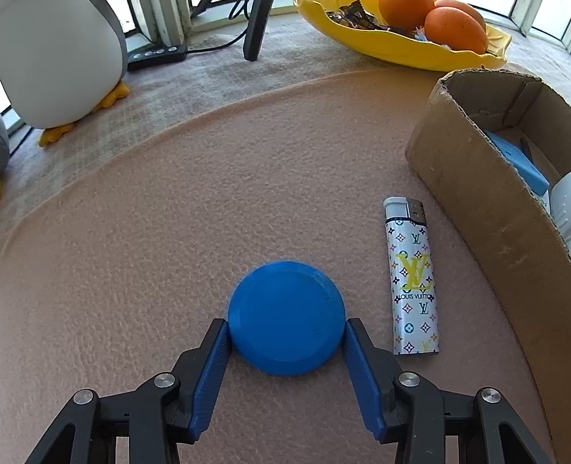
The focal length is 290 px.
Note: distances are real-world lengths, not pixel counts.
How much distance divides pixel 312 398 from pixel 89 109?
0.278m

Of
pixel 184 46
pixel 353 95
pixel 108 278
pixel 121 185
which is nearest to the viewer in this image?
pixel 108 278

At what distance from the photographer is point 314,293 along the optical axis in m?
0.112

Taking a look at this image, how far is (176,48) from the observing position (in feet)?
0.777

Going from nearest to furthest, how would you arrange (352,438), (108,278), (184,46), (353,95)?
1. (352,438)
2. (108,278)
3. (353,95)
4. (184,46)

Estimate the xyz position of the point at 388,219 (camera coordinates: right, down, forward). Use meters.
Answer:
(0.052, -0.007, 0.139)

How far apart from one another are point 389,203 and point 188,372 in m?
0.122

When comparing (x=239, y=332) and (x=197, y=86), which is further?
(x=197, y=86)

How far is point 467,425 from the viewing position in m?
0.057

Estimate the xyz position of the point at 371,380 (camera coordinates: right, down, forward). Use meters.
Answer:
(0.027, 0.045, 0.077)

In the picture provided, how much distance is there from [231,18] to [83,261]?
0.261 metres

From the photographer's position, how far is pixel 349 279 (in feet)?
0.434

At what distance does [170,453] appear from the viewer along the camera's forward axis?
0.048 metres

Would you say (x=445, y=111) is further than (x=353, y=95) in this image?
No

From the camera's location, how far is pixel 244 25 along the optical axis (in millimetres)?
272

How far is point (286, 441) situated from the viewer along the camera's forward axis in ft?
0.323

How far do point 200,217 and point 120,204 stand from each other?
0.188ft

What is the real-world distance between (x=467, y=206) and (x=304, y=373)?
11.3cm

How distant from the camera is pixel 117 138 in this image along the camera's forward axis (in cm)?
18.7

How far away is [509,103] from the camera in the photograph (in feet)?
0.521

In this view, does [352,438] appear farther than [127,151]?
No

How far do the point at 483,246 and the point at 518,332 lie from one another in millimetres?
54

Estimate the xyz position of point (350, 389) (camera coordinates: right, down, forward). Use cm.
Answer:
(2.9, 6.8, 10.9)
